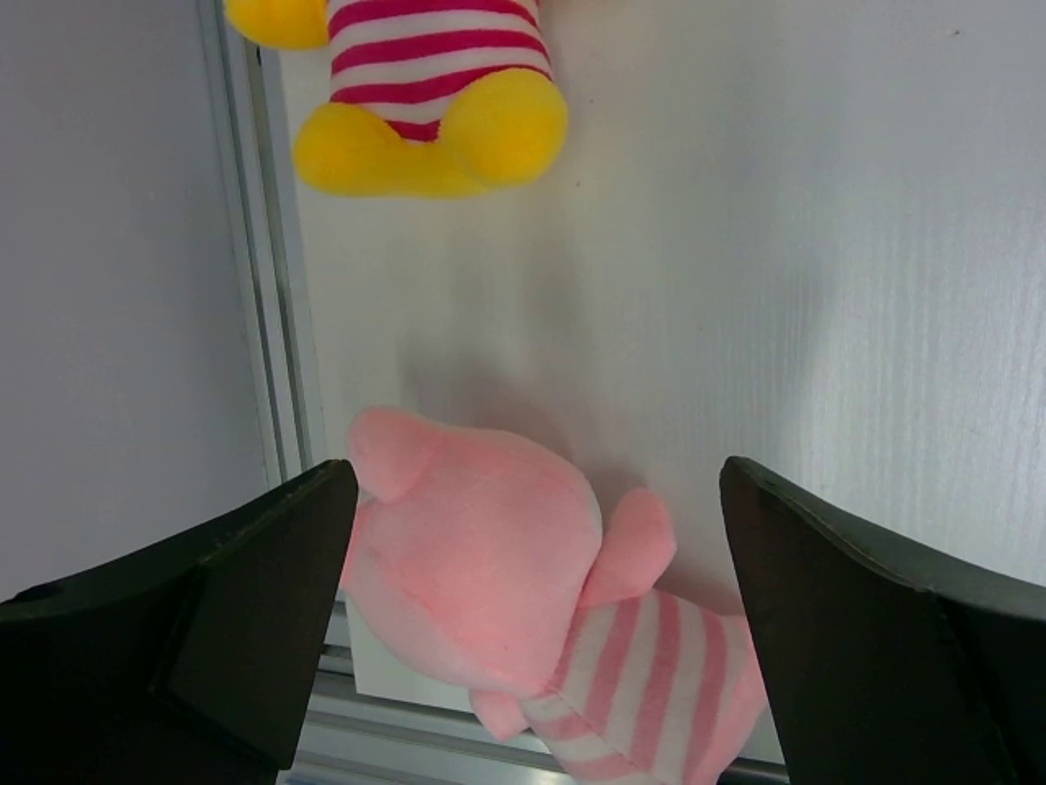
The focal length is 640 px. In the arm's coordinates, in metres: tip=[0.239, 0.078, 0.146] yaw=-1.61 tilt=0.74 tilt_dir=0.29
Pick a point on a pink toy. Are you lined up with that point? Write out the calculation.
Pink toy: at (484, 573)
Going straight down, the gripper lands at: (627, 385)
Gap right in the picture ≈ -0.035 m
Gap up in the picture ≈ -0.054 m
Picture right, in the arm's axes = (cos(yaw), sin(yaw)) = (cos(-1.61), sin(-1.61)) = (-0.039, -0.999)
Picture up, in the arm's axes = (-sin(yaw), cos(yaw)) = (0.999, -0.039)
Move = gap right × picture right + gap up × picture up = -0.035 × (-0.039, -0.999) + (-0.054) × (0.999, -0.039) = (-0.053, 0.037) m
Target = tip + move = (0.239, 0.078) + (-0.053, 0.037) = (0.186, 0.115) m
Distance to move = √((-0.053)² + 0.037²) = 0.065 m
Lined up (within 0.02 m)? 0.065 ≥ 0.02, so no
